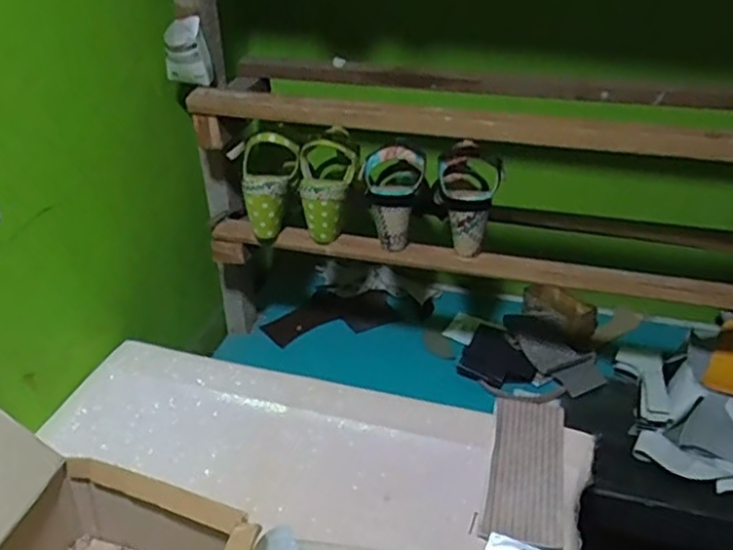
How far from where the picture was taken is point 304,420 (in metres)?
0.780

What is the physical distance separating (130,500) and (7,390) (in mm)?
229

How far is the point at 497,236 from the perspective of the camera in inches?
42.52

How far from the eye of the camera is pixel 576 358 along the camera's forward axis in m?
1.068

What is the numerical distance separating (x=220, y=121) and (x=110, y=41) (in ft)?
0.531

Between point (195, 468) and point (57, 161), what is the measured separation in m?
0.375

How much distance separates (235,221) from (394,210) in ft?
0.867

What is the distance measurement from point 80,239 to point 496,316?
0.748 metres

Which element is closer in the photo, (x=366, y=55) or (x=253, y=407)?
(x=253, y=407)

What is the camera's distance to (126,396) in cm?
81.2

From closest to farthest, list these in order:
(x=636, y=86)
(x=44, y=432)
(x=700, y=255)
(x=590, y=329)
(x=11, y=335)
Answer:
1. (x=11, y=335)
2. (x=44, y=432)
3. (x=636, y=86)
4. (x=700, y=255)
5. (x=590, y=329)

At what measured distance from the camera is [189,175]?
1.004 m

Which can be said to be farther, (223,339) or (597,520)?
(223,339)

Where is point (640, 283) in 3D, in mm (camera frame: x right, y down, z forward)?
(349, 11, 834)

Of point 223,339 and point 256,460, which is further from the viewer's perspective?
point 223,339

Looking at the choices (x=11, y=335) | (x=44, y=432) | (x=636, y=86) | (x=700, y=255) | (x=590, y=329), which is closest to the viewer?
(x=11, y=335)

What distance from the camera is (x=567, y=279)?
2.821 ft

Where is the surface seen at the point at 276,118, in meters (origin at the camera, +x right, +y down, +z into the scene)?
(-0.118, -0.205, 0.858)

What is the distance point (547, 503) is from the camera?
0.689 meters

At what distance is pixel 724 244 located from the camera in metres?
0.967

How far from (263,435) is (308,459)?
0.209 ft

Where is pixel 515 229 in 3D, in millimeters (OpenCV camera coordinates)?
(237, -72, 1043)

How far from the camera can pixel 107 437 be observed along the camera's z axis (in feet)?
2.507
